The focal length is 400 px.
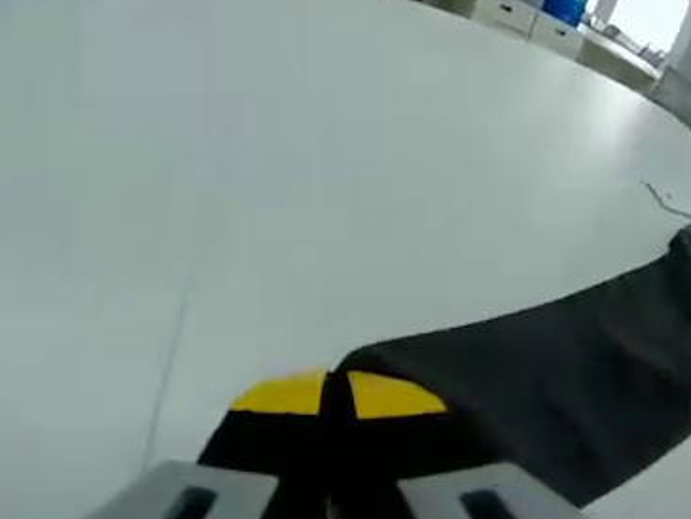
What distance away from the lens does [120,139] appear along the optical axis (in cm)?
20.4

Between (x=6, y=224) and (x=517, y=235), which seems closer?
(x=6, y=224)

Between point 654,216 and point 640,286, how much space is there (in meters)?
0.160

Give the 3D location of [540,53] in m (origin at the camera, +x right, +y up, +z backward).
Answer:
(0.424, 0.420, -0.694)

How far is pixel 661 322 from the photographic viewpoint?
201 millimetres

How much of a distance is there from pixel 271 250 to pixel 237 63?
0.695 feet

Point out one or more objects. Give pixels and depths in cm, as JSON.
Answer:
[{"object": "grey sleeve", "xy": [563, 375], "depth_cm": 15.9}]

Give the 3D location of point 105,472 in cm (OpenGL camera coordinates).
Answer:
(-7.6, -7.3, -10.0)

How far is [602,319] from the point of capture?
0.192m

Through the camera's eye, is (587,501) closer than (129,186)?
Yes

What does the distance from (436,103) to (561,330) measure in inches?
9.59

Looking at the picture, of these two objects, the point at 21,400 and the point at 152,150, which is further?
the point at 152,150

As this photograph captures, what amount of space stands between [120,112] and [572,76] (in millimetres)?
788

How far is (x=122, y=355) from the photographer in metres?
0.129

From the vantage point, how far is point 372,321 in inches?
6.68

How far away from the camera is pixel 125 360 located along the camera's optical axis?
0.128 m

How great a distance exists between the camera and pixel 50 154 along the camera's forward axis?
0.590 feet

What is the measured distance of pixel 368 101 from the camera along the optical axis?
0.307 meters
